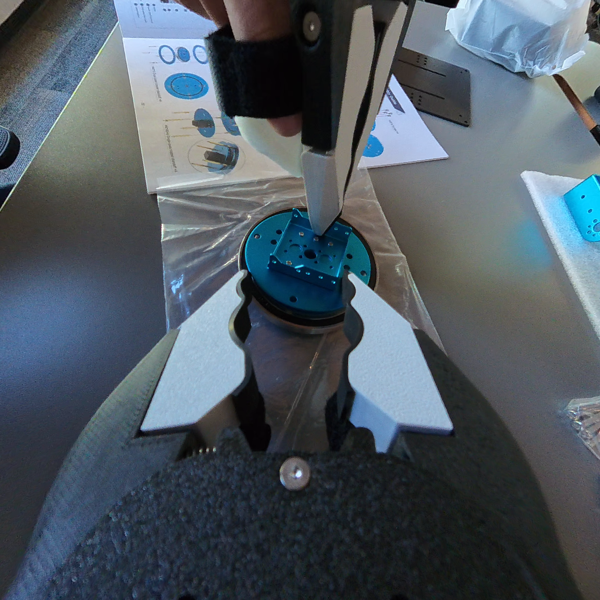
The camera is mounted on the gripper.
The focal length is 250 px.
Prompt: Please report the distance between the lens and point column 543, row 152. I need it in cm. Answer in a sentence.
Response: Looking through the camera, point column 543, row 152 is about 29.2 centimetres away.

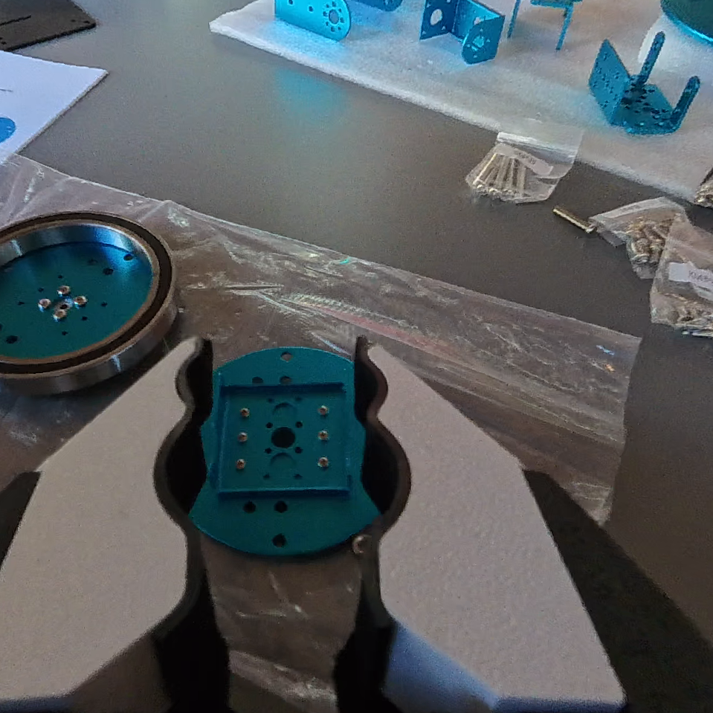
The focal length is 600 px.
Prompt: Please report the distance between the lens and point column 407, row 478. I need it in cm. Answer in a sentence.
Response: Looking through the camera, point column 407, row 478 is about 9.3 centimetres away.

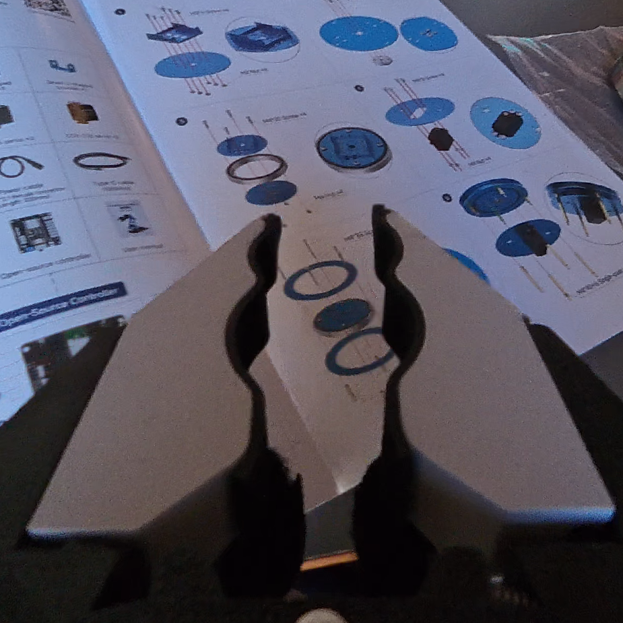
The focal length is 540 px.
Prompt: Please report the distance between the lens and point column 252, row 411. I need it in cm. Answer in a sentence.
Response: Looking through the camera, point column 252, row 411 is about 8.0 centimetres away.

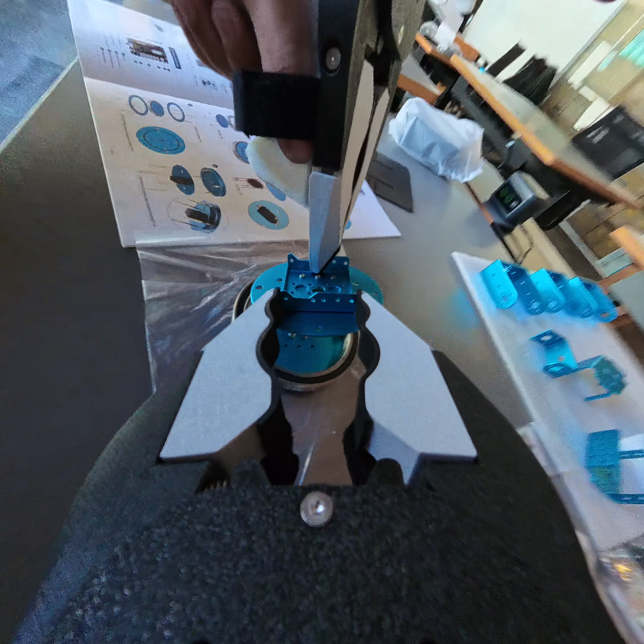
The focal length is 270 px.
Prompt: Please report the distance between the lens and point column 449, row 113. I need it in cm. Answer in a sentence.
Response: Looking through the camera, point column 449, row 113 is about 253.4 centimetres away.

